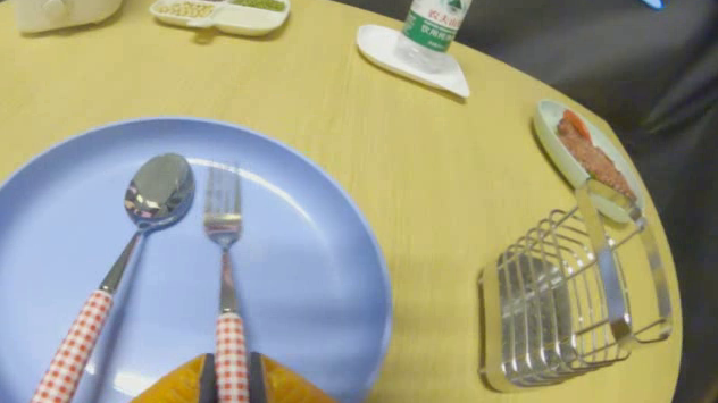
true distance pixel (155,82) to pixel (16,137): 5.0 in.
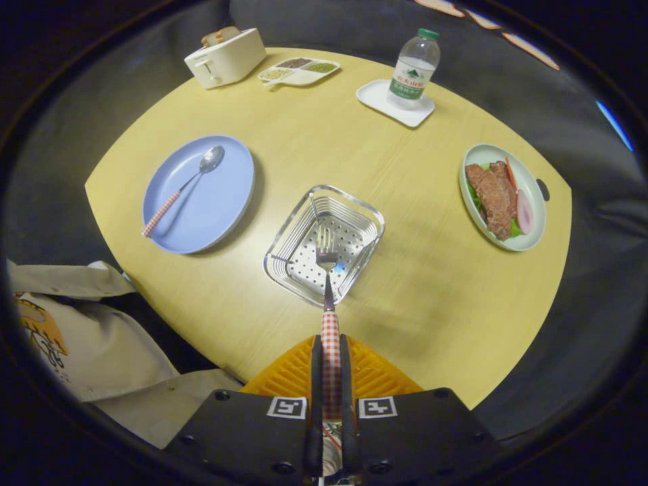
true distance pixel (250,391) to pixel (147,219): 14.2 in.
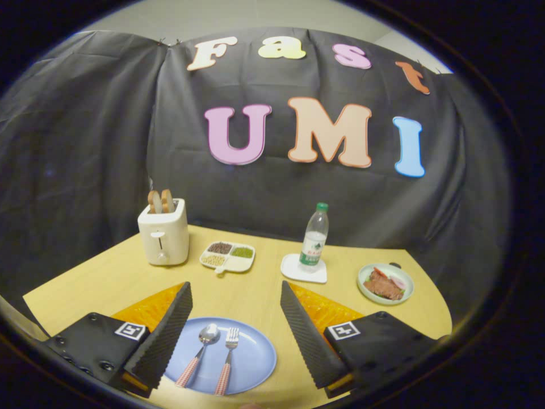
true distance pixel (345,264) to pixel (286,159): 19.3 in.
